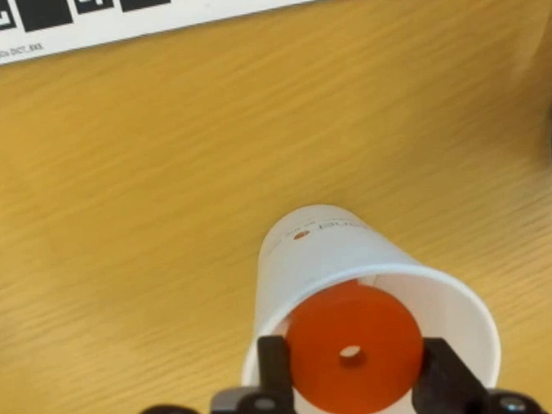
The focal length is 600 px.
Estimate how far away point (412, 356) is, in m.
0.16
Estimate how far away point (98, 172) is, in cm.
27.5
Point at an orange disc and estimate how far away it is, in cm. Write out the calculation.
Position in the image: (353, 332)
Edge pixels: (340, 284), (370, 413)
Size in pixels = √((370 − 340)² + (413 − 284)²) = 132 px
True size ≈ 3.7 cm
Depth = focal length × true size ÷ size in pixels = 600 × 3.7 ÷ 132 = 16.8 cm
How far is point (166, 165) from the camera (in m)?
0.28
